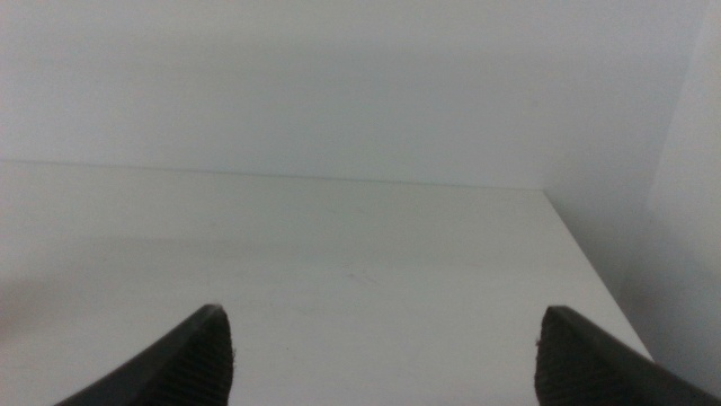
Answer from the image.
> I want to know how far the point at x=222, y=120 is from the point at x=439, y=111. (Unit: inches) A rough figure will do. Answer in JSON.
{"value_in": 11}
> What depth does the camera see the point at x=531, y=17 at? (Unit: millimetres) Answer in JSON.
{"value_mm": 567}
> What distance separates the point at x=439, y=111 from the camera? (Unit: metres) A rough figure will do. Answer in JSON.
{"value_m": 0.61}
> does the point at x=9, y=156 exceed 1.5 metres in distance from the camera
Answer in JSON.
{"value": false}
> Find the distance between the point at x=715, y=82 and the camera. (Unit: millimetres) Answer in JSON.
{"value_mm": 539}
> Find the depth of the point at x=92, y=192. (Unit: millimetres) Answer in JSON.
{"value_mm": 587}
